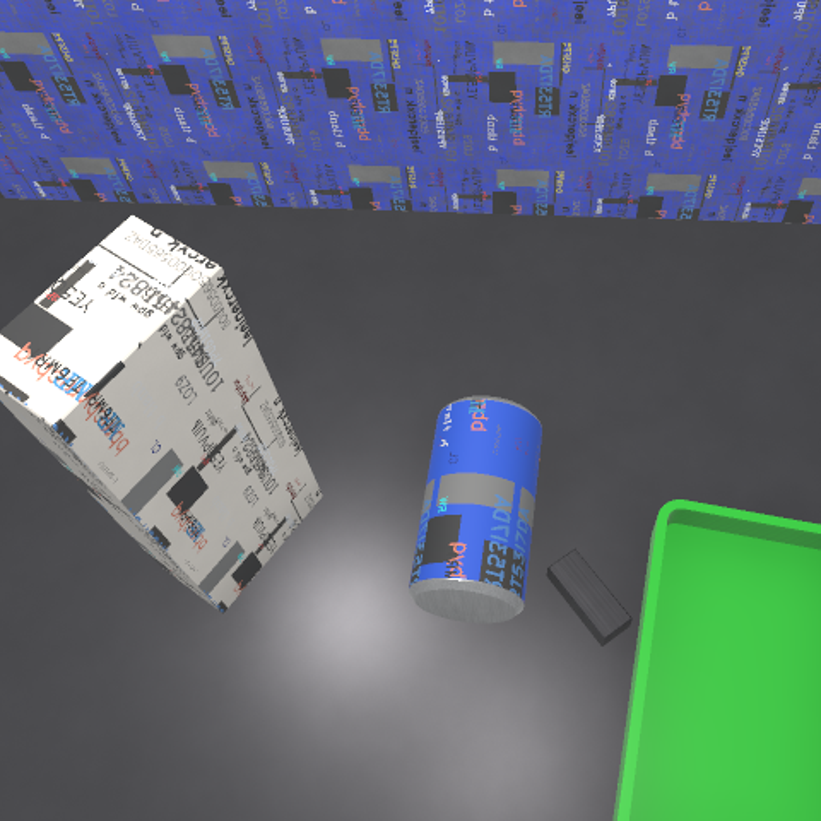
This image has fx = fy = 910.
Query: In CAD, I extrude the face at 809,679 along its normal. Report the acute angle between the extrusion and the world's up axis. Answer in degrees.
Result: 0 deg.
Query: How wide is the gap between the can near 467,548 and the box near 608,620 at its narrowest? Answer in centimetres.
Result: 1.4 centimetres.
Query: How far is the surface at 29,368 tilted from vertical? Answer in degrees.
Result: 90 deg.
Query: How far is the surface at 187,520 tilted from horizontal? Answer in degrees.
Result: 90 deg.
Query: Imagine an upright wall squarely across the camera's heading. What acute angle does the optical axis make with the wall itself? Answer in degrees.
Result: 31 deg.
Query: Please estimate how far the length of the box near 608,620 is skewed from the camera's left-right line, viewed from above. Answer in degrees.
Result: 57 deg.
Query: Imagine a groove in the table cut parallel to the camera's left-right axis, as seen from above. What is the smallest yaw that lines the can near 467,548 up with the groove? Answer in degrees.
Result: 81 deg.
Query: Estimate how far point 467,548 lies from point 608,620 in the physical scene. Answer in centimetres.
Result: 9.7 centimetres.
